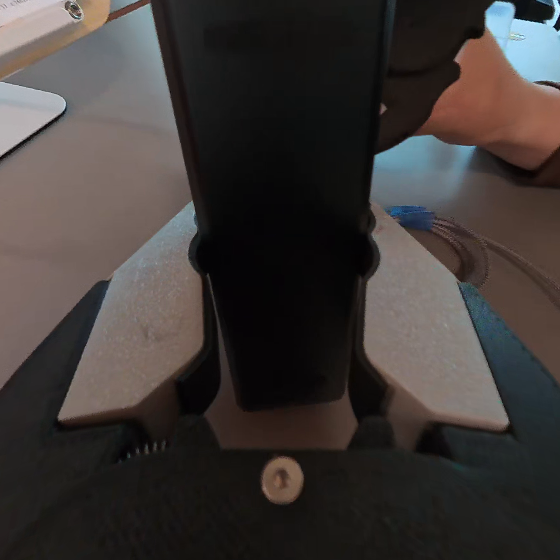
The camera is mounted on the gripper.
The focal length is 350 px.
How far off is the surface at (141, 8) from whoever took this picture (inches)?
18.3 in
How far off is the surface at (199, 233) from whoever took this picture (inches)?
4.2 in
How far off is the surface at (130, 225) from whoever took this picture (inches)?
9.4 in
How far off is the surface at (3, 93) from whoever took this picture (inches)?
12.6 in
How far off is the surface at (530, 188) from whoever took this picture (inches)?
10.9 in
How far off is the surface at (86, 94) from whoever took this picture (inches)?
13.1 in
